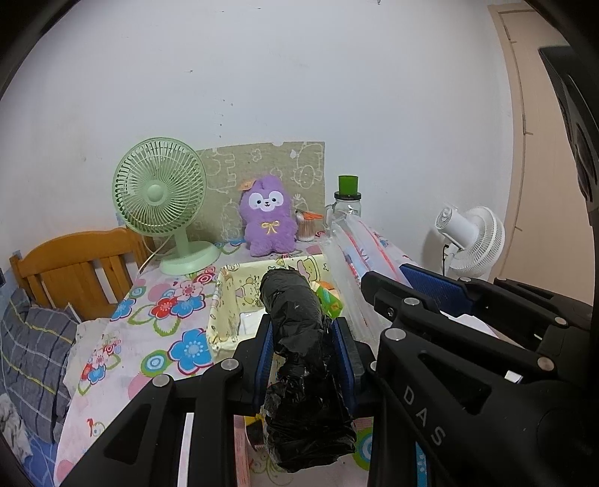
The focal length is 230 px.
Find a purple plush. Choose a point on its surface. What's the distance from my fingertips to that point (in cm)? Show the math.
Where the fingertips would meet: pixel (301, 322), depth ≈ 13.1 cm
Purple plush: pixel (265, 206), depth ≈ 57.0 cm
Ahead = object depth − fingertip depth = 57.0 − 13.1 = 43.9 cm
Right of the fingertips ≈ -9.3 cm
Down from the fingertips ≈ -17.4 cm
Straight-line distance = √(ahead² + right² + down²) = √(43.9² + (-9.3)² + (-17.4)²) = 48.1 cm
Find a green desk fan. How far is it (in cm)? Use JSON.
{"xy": [159, 183], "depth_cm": 37.1}
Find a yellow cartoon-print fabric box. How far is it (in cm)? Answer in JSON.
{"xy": [236, 296], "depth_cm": 34.9}
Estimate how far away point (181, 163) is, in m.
0.38
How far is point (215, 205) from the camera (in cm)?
63.6
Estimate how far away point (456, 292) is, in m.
0.10
